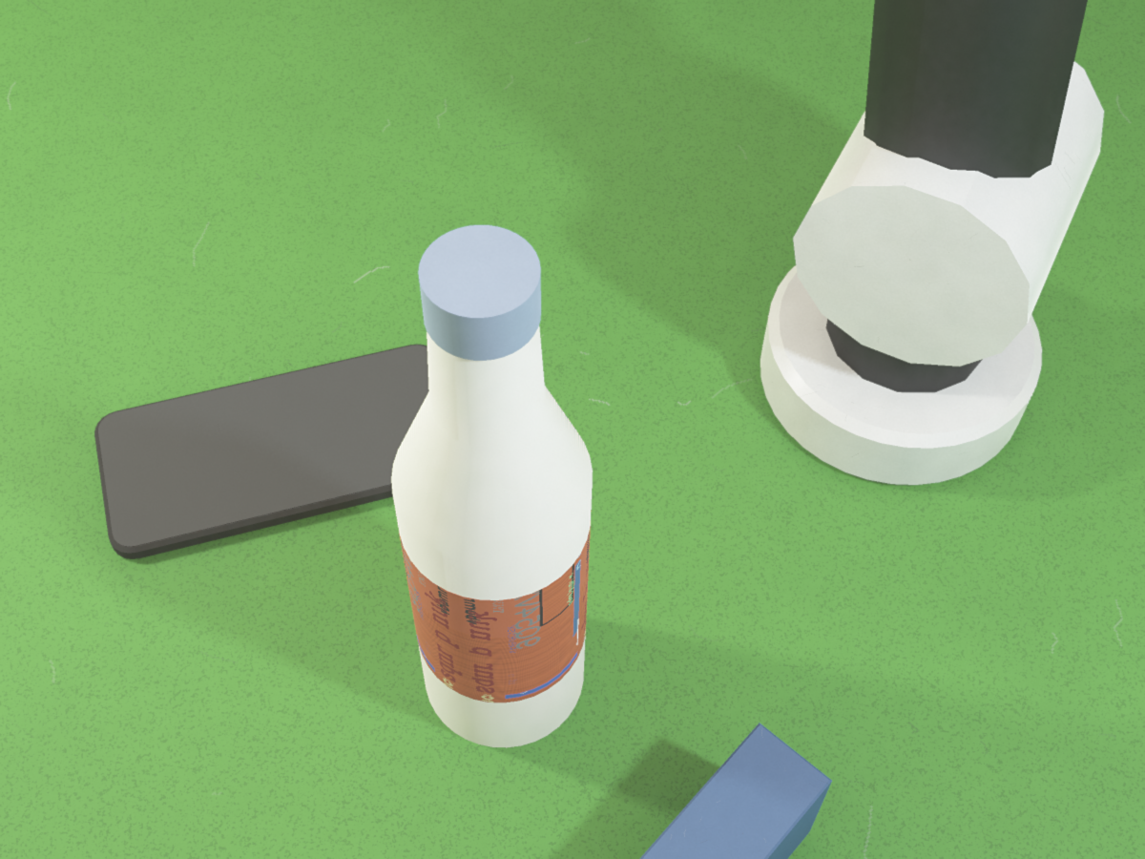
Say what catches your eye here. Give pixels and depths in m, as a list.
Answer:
- bottle (493, 500): 0.400 m

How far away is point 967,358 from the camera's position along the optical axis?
522 millimetres

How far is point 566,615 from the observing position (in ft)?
1.519

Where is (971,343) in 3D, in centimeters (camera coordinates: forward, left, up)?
(51.5, -14.3, 3.1)

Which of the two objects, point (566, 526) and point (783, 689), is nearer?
point (566, 526)

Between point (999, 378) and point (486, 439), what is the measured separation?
0.911ft

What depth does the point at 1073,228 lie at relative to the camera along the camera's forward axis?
67.6 cm

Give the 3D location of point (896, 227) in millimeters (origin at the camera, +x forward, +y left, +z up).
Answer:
(490, -110, 69)

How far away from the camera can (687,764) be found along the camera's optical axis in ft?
1.721

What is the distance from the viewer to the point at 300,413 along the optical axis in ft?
1.970

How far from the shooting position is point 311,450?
59.0 cm

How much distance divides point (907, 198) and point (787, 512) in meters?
0.156

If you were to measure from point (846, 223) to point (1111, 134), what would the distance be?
11.14 inches

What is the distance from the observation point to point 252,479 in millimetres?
582

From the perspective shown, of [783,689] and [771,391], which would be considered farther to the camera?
[771,391]

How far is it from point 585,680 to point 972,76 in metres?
0.255

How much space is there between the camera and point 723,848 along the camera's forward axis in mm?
455

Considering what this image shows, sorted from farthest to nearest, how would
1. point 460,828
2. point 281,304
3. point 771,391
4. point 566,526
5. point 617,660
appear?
point 281,304, point 771,391, point 617,660, point 460,828, point 566,526
